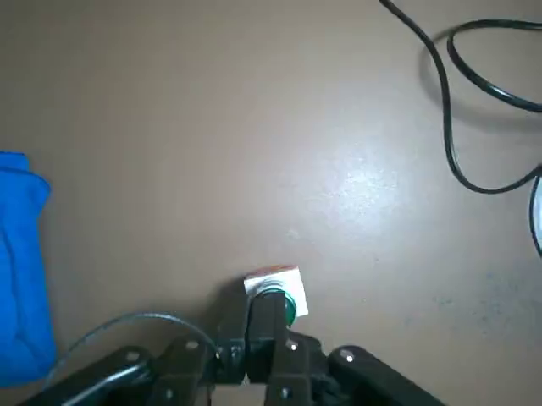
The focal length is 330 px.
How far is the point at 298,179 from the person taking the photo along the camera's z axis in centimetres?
25.6

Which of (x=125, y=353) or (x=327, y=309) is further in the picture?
(x=327, y=309)

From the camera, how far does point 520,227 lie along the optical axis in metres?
0.252

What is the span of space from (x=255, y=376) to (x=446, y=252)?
199 mm

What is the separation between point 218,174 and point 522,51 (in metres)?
0.256

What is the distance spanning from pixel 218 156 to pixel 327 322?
0.156 metres

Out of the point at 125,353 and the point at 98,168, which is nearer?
the point at 125,353

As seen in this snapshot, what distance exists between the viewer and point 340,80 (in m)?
0.257

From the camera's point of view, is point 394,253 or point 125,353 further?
point 394,253

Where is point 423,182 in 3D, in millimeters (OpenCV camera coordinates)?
(117, -19, 254)

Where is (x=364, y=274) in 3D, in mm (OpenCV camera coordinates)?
(71, 53, 254)

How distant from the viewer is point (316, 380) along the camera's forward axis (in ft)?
0.320

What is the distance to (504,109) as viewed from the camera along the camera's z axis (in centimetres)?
25.3

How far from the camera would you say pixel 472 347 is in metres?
0.251

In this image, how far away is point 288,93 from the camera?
0.257m

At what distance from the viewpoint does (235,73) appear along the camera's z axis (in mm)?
258

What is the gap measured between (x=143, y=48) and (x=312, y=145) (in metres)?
0.156
